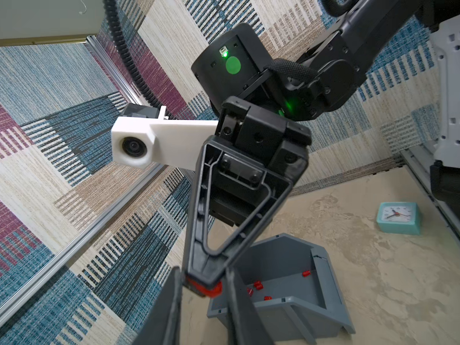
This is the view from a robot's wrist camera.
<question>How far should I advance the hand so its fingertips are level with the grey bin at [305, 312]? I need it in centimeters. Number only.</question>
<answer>13</answer>
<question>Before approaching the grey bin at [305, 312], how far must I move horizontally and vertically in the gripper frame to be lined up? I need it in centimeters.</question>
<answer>17 right, 26 down</answer>
